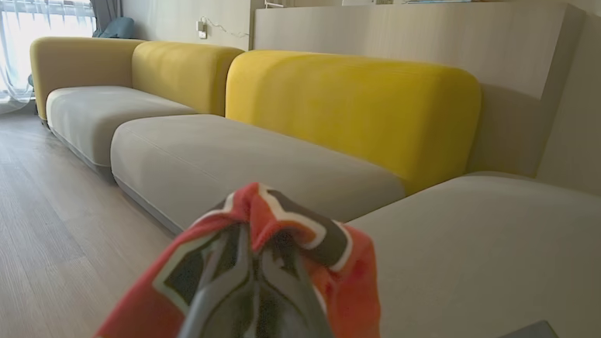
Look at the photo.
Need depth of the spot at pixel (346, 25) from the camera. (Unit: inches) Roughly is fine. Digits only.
67
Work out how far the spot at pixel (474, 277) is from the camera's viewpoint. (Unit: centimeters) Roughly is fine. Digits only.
62
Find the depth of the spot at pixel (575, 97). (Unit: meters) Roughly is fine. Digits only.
1.33
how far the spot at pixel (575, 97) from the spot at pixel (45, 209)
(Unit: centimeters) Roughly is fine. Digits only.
200
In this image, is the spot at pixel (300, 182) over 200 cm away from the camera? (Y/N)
N
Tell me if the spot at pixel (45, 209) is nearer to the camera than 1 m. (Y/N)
N
